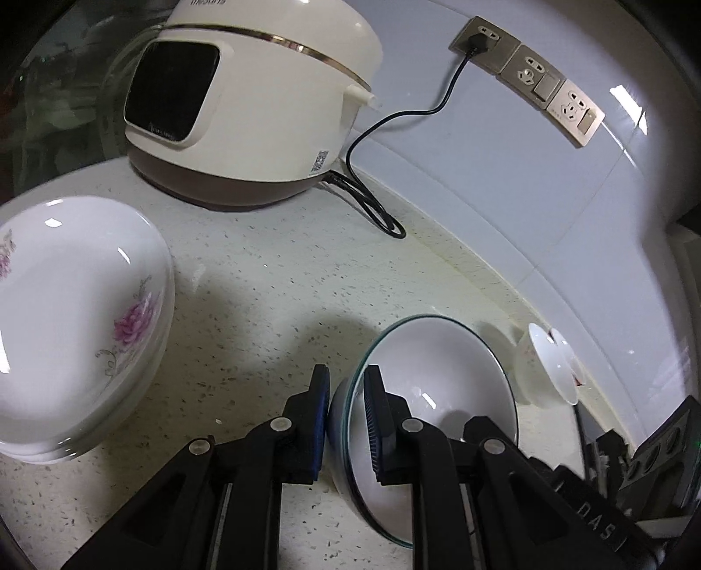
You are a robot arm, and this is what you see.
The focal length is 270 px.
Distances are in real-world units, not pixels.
distance from point 227,395 to point 309,500 is roughly 7 cm
Of point 175,164 and point 227,395, the one nearer the lens is point 227,395.
Between point 406,390 and point 514,166, the greater distance from the camera belongs to point 514,166.
Relative to the camera, point 309,500 sits at a depth of 10 cm.
